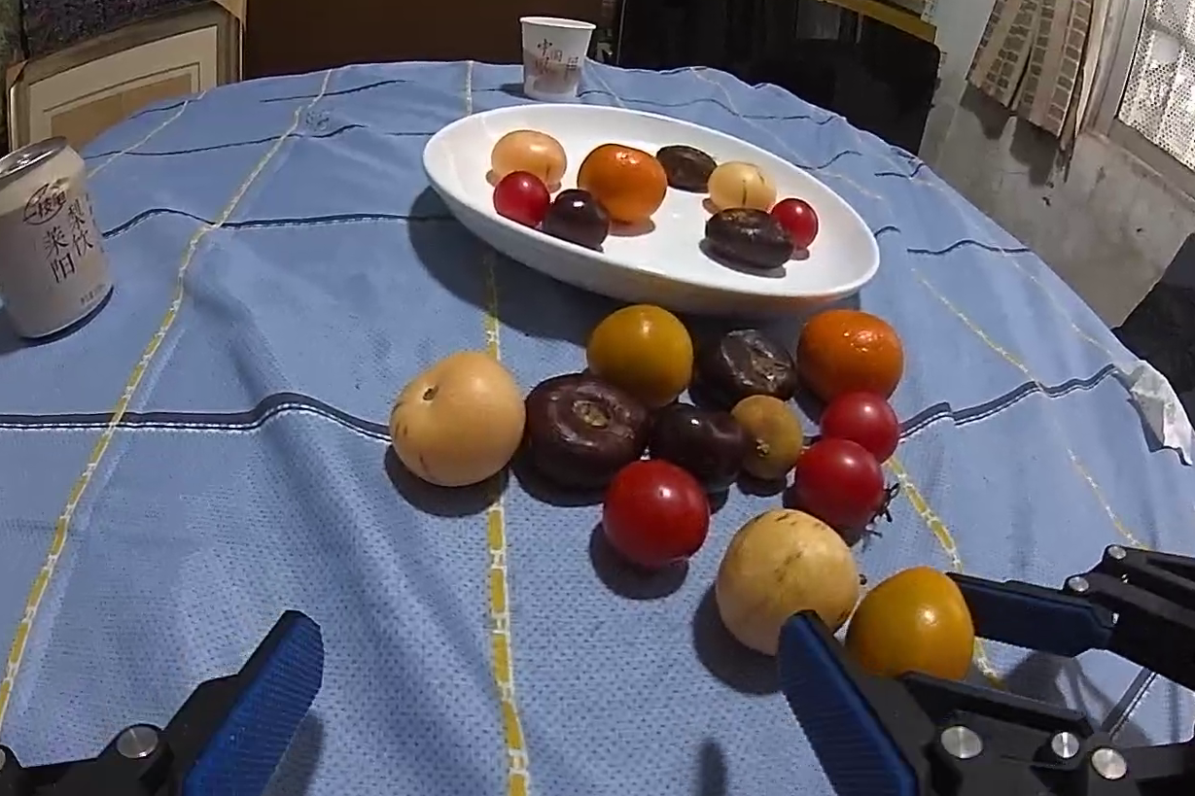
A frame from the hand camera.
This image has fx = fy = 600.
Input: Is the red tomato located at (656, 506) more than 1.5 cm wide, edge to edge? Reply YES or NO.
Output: YES
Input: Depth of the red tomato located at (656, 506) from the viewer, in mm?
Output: 157 mm, roughly.
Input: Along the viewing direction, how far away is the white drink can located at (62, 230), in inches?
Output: It's roughly 7.6 in from the lens.
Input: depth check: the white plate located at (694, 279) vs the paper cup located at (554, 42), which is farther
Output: Farther: the paper cup
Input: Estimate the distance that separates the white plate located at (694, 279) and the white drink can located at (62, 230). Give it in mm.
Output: Looks like 282 mm.
